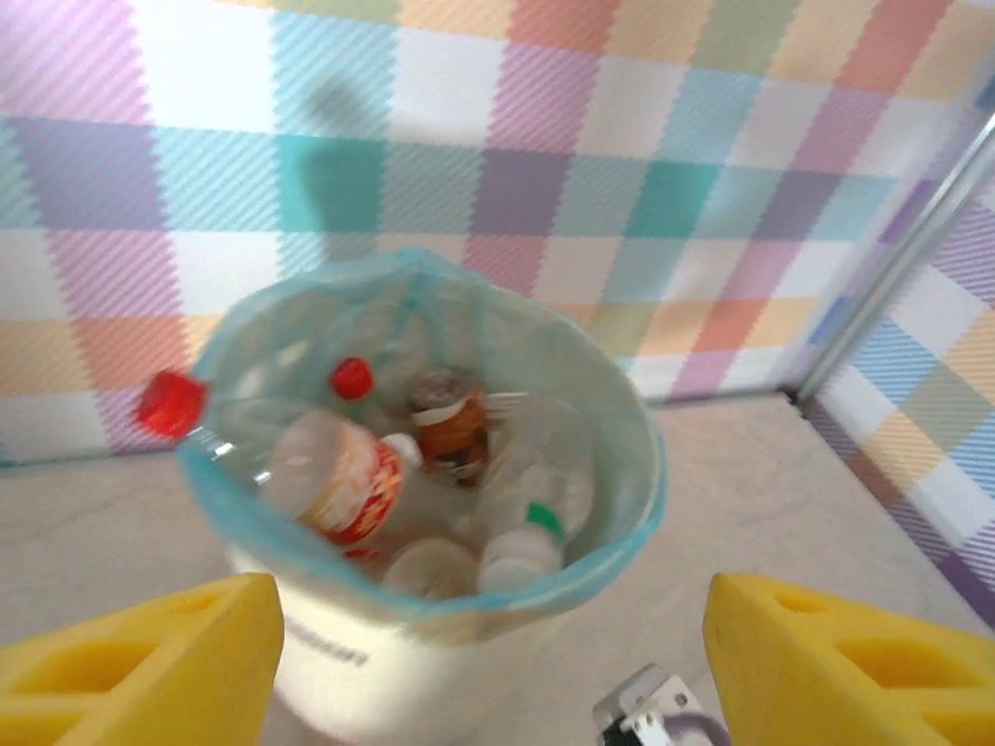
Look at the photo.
**Question:** Estimate how much forward motion is left before the fingertips draw even with the red cap.
**Answer:** around 16.2cm

**Question:** Estimate how much forward motion is left before the fingertips draw even with the red-labelled bottle.
**Answer:** around 17.9cm

**Question:** Estimate how much forward motion is left before the fingertips draw even with the bin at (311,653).
**Answer:** around 15.8cm

**Question:** How big is the sideways gap from the hand to the red cap, and which way?
**Answer:** left: 13.8cm

**Question:** In the hand cam, gripper up or down to aim squarely at the bin?
**Answer:** down

